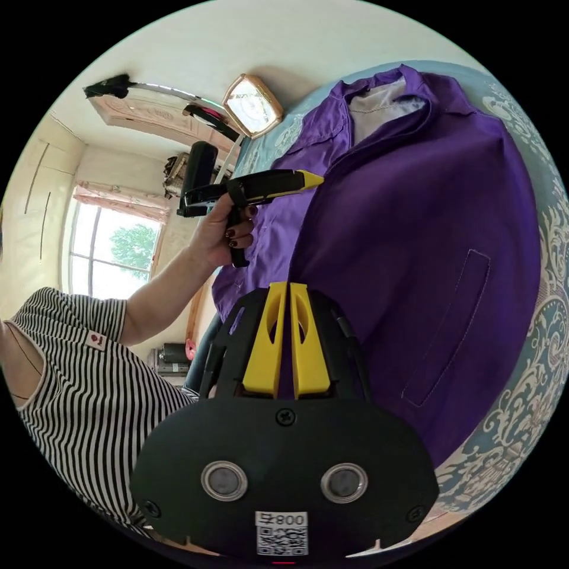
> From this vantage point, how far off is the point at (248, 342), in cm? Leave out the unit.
7.5
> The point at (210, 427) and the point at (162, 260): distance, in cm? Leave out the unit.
339.3
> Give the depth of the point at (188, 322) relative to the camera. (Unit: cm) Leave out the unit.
299.3
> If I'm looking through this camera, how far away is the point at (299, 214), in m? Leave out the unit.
0.289
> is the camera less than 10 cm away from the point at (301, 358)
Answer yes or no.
Yes
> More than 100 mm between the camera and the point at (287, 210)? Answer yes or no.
Yes
